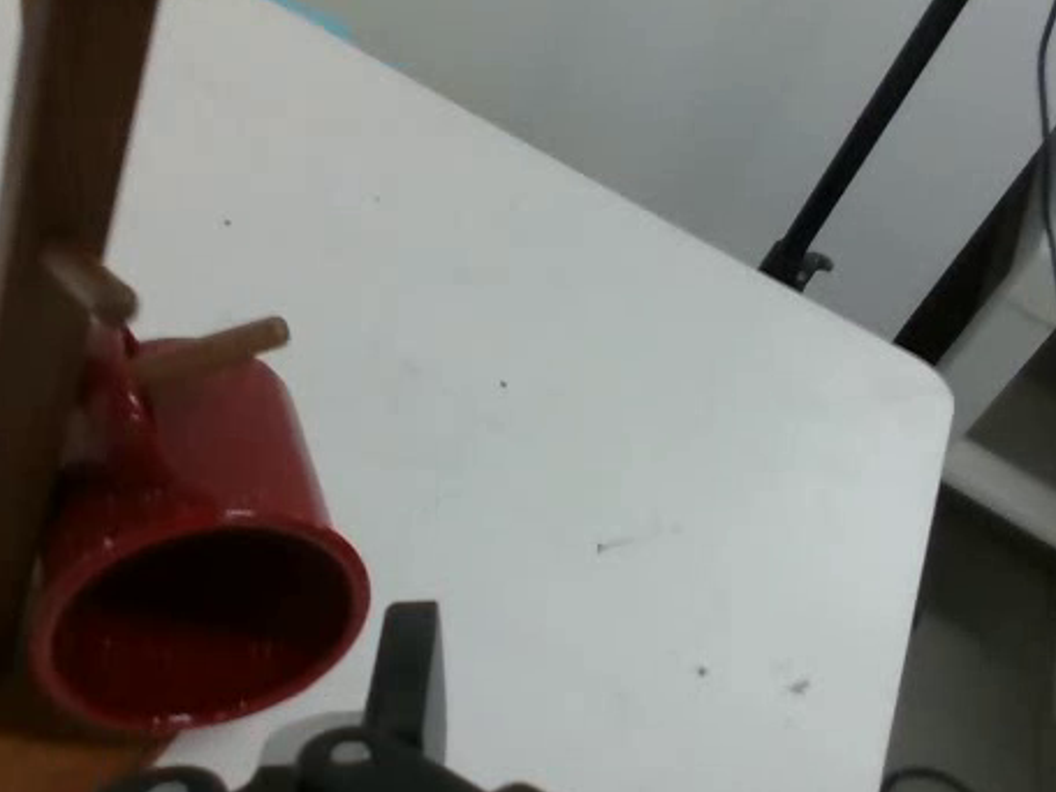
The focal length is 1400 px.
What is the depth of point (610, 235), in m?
0.78
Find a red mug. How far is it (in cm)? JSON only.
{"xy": [202, 591], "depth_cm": 47.5}
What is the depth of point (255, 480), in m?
0.40
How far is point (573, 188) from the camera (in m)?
0.79
